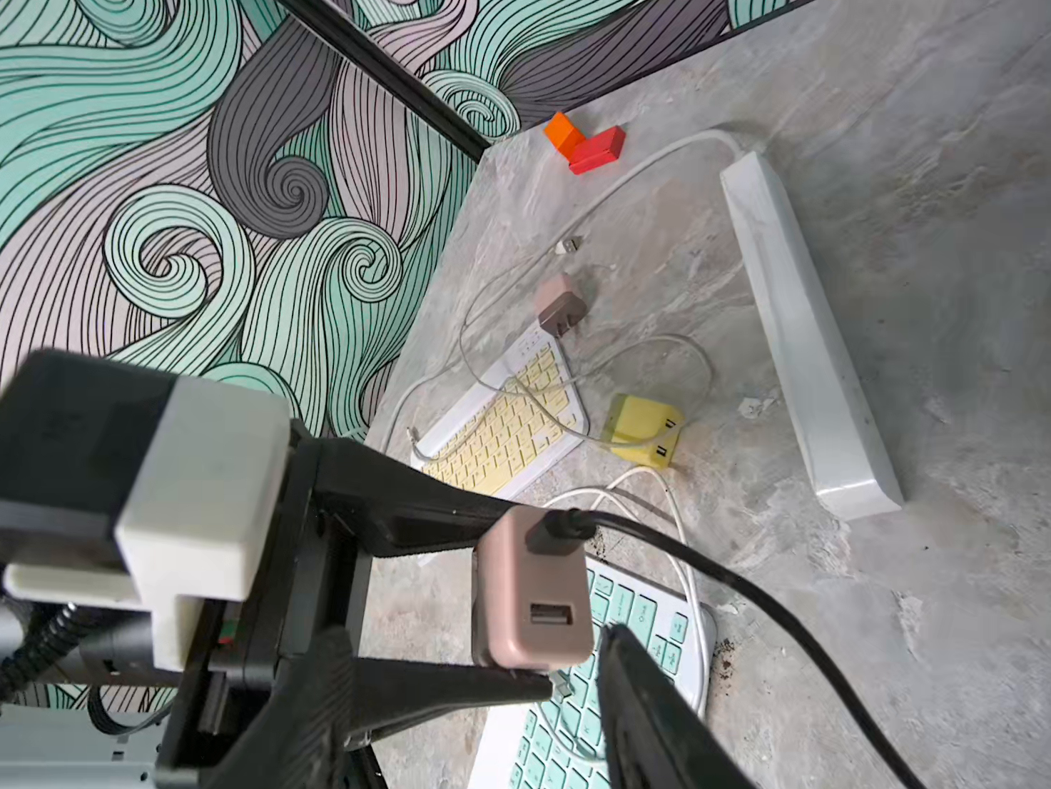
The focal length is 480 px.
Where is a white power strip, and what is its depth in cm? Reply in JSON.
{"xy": [806, 340], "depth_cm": 25.0}
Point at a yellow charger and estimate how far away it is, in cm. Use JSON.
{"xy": [642, 429], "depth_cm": 32.7}
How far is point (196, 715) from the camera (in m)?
0.139
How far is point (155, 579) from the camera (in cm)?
9.7
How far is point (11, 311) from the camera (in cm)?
58.3
